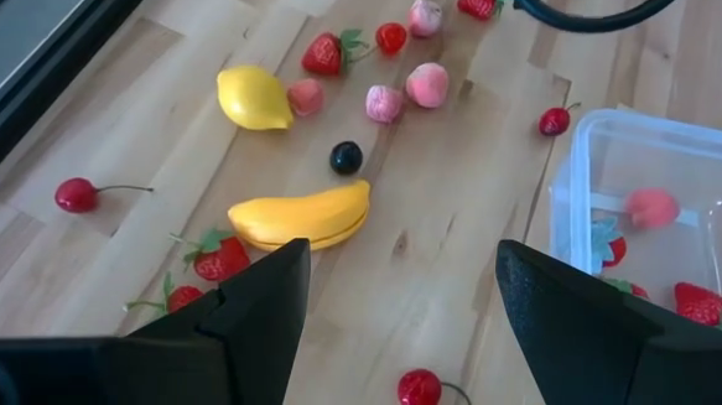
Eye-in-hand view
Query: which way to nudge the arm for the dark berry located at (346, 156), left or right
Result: Left, as far as I can tell.
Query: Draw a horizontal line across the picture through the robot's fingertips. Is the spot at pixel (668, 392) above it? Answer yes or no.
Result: No.
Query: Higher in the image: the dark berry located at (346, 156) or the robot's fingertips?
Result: In the image, the dark berry located at (346, 156) appears higher than the robot's fingertips.
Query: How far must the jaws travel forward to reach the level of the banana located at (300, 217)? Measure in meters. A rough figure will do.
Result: I'd say 0.14 meters.
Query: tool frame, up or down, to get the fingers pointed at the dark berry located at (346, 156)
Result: It's down.
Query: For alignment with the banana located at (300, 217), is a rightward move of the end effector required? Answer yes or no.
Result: no
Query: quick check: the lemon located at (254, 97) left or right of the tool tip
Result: For the lemon located at (254, 97), it's left.
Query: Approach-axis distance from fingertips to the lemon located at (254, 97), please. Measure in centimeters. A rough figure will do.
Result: That'd be 18 centimeters.
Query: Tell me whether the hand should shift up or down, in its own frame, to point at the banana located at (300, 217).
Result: Move the gripper down.
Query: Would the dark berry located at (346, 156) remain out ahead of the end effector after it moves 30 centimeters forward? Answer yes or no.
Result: no
